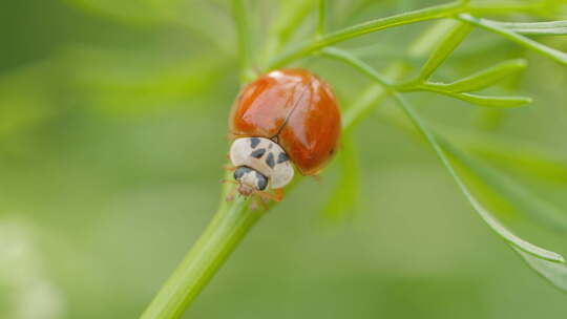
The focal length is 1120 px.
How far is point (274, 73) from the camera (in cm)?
6.3
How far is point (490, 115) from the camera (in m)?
0.075
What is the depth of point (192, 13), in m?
0.079
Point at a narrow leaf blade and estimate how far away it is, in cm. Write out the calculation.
Position in the image: (470, 196)
Opposite edges: (393, 93), (552, 261)
Span in the image = √((552 - 393)² + (261 - 93)²) = 231 px
Real span ≈ 1.1 cm
Depth = focal length × real span / span in the image = 1120 × 1.1 / 231 = 5.3 cm
